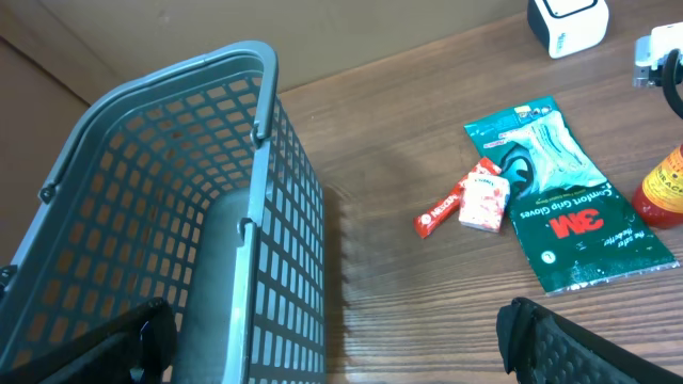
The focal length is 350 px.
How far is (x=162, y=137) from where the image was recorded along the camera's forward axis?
1.728ft

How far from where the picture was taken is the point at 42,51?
0.589 meters

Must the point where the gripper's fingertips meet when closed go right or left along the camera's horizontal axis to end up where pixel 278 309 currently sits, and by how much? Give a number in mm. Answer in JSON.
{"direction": "left", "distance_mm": 59}

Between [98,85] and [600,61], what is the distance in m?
0.921

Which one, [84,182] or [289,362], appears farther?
[84,182]

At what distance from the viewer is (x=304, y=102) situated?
0.764 metres

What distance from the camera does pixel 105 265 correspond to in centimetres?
44.7

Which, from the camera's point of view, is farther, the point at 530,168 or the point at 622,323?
the point at 530,168

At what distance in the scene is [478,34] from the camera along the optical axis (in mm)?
690

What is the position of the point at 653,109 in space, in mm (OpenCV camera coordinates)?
(448, -121, 494)

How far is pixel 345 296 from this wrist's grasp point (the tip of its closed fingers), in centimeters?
43.2

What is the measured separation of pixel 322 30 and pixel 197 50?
25.9cm

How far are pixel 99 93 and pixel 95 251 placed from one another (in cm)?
40.8

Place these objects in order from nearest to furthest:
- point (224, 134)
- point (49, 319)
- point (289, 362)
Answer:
point (289, 362), point (49, 319), point (224, 134)

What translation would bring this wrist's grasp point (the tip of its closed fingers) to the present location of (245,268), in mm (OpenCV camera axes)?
(-72, 23, 168)

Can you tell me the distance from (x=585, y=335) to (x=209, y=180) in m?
0.633

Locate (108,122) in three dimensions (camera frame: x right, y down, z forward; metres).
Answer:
(-0.327, -0.100, 0.479)

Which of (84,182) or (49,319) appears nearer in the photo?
(49,319)

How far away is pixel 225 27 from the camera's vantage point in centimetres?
66.8

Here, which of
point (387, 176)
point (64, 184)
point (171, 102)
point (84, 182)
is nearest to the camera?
point (64, 184)

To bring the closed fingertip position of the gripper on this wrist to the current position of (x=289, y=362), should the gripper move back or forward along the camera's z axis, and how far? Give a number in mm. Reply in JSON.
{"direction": "forward", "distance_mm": 245}

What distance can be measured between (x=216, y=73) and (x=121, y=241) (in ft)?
0.878

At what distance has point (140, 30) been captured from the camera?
0.658 m

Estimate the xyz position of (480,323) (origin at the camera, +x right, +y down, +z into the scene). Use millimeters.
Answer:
(174, 164, 433)

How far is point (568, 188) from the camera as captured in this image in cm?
45.7

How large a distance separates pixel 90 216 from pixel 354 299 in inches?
14.50

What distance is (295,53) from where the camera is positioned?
0.729 m
